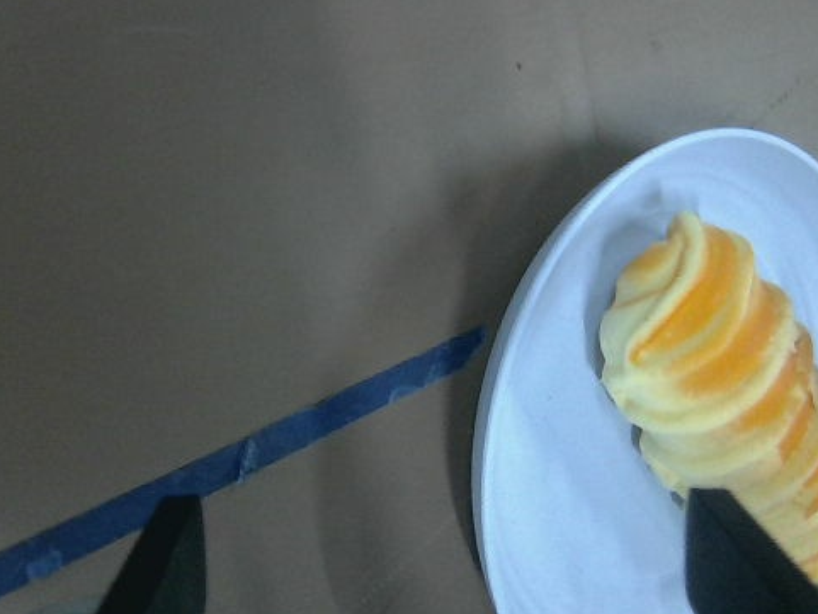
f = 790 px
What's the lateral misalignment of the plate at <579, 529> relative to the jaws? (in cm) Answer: Should be 5.3 centimetres to the right.
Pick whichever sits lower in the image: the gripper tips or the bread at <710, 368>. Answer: In the image, the gripper tips appear lower than the bread at <710, 368>.
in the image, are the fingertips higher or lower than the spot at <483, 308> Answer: In the image, the fingertips appear lower than the spot at <483, 308>.
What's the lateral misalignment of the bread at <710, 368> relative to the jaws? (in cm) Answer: Should be 8.3 centimetres to the right.
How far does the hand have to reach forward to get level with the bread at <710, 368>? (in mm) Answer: Approx. 69 millimetres.
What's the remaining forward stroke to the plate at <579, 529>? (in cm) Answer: 9.4 centimetres in the pointing direction.
